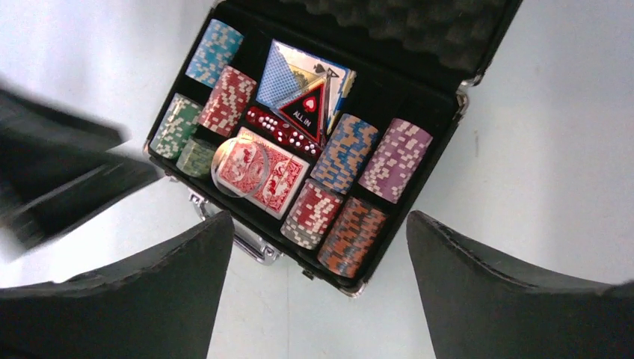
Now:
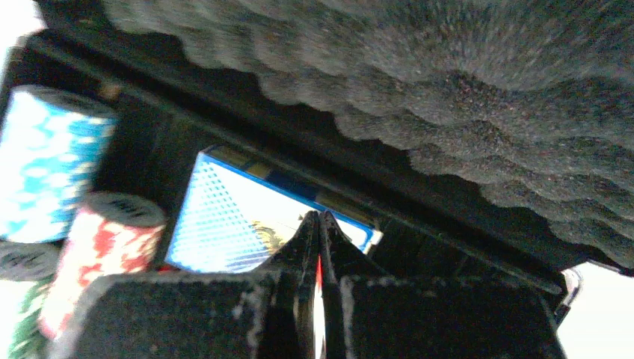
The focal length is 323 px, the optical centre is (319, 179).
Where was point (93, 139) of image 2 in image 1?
[235, 42]
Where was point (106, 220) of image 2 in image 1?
[234, 68]
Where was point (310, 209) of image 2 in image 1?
[319, 62]
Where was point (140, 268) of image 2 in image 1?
[243, 100]
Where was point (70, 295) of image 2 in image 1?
[212, 103]
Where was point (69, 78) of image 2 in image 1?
[230, 20]
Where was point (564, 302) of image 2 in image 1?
[458, 112]
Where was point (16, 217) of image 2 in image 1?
[200, 69]
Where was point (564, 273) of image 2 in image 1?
[457, 94]
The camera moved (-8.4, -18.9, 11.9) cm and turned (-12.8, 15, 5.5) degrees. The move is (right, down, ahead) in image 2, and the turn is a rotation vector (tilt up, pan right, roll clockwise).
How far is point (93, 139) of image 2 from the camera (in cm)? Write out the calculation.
In image 1: (235, 42)
Lens distortion: small
With the camera's turn undone = (235, 42) rotated by (12.8, -15, -5.5) degrees = (93, -64)
Parallax in y = -64 - 139 = -203 px
Pixels from centre = -64 - 179 = -243 px
Depth = (focal length · move down - pixels from centre · move ahead) / parallax = (323 · (-18.9) - (-243) · 11.9) / (-203) = (-6104.7 - (-2891.7)) / (-203) = -3213 / (-203) = 15.8 cm
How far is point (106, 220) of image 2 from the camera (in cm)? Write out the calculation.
In image 1: (234, 68)
Lens distortion: small
With the camera's turn undone = (234, 68) rotated by (12.8, -15, -5.5) degrees = (99, -27)
Parallax in y = -27 - 220 = -247 px
Pixels from centre = -27 - 179 = -206 px
Depth = (focal length · move down - pixels from centre · move ahead) / parallax = (323 · (-18.9) - (-206) · 11.9) / (-247) = (-6104.7 - (-2451.4)) / (-247) = -3653.3 / (-247) = 14.8 cm
